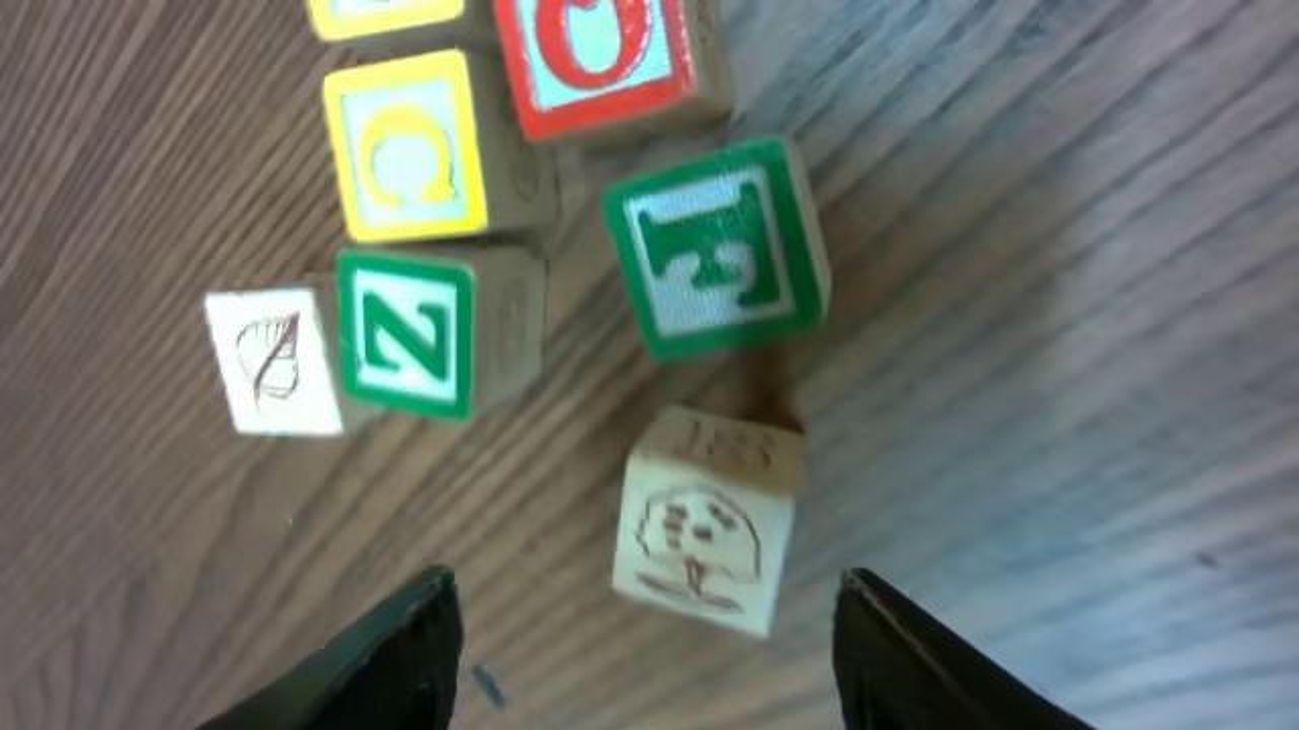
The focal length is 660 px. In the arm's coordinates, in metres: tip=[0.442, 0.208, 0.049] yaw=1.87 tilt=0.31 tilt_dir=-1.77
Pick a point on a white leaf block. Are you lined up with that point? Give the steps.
White leaf block: at (275, 363)
Where the gripper would land: (680, 521)
Error right in the image ≈ -0.087 m
Error up in the image ≈ 0.023 m
Image right, in the arm's axes = (cos(yaw), sin(yaw)) = (cos(1.87), sin(1.87)) = (-0.295, 0.956)
Image up, in the arm's axes = (-sin(yaw), cos(yaw)) = (-0.956, -0.295)
Move = error right × image right + error up × image up = -0.087 × (-0.295, 0.956) + 0.023 × (-0.956, -0.295) = (0.004, -0.090) m
Goal = tip + move = (0.442, 0.208) + (0.004, -0.090) = (0.446, 0.118) m
Distance to move = √(0.004² + (-0.090)²) = 0.090 m
Lined up (within 0.02 m)? 0.090 ≥ 0.02, so no
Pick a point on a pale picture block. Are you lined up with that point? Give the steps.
Pale picture block: at (699, 532)
Where the gripper would land: (680, 521)
Error right in the image ≈ 0.003 m
Error up in the image ≈ -0.001 m
Image right, in the arm's axes = (cos(yaw), sin(yaw)) = (cos(1.87), sin(1.87)) = (-0.295, 0.956)
Image up, in the arm's axes = (-sin(yaw), cos(yaw)) = (-0.956, -0.295)
Move = error right × image right + error up × image up = 0.003 × (-0.295, 0.956) + (-0.001) × (-0.956, -0.295) = (0.000, 0.003) m
Goal = tip + move = (0.442, 0.208) + (0.000, 0.003) = (0.442, 0.211) m
Distance to move = √(0.000² + 0.003²) = 0.003 m
Lined up (within 0.02 m)? 0.003 < 0.02, so yes
